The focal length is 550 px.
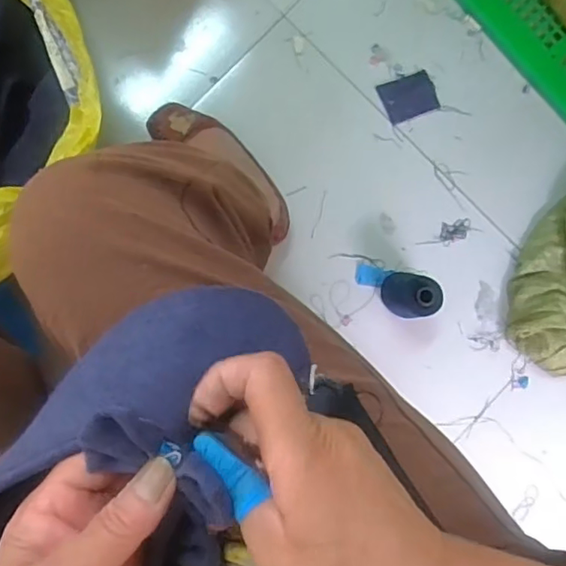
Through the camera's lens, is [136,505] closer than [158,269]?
Yes

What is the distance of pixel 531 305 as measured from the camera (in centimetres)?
78.1

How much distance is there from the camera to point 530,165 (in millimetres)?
817

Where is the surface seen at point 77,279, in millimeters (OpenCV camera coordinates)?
(-113, -2, 303)

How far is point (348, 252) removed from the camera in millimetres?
795

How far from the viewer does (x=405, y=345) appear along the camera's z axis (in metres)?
0.81

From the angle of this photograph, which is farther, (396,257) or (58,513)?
(396,257)

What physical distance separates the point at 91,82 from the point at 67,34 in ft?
0.16

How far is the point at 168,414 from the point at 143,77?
661 mm

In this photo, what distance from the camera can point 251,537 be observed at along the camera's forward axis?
21.7 centimetres

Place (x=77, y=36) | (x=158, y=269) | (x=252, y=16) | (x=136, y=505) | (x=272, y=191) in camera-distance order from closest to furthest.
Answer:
(x=136, y=505)
(x=158, y=269)
(x=77, y=36)
(x=272, y=191)
(x=252, y=16)

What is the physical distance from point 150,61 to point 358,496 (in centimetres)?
73.7

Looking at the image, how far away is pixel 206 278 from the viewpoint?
315 mm

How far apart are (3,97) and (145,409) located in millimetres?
534

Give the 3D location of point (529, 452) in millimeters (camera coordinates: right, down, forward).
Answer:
(365, 251, 817)

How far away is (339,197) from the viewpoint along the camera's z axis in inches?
31.60

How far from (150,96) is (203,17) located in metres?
0.14

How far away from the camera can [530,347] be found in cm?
78.5

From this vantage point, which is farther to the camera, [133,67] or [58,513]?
[133,67]

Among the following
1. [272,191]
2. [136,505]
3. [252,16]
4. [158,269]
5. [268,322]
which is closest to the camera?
[136,505]

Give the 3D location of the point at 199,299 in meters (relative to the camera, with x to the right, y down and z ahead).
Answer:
(-0.039, 0.008, 0.257)

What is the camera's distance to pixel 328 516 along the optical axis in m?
0.20

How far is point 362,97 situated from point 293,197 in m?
0.18
